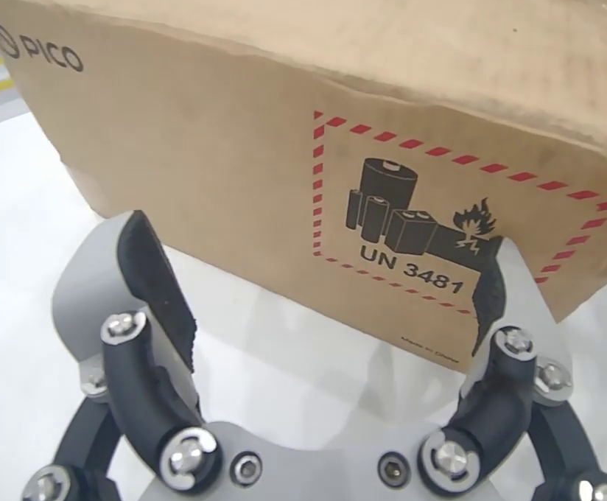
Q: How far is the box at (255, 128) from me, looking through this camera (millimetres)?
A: 123 mm.
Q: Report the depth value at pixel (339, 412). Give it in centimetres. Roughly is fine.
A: 19 cm.
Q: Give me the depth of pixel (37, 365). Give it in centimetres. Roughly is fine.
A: 21 cm.
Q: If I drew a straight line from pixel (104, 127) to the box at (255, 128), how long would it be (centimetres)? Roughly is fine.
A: 9 cm.
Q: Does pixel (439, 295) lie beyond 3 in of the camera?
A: Yes.
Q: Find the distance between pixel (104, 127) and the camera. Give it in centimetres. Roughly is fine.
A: 17 cm.
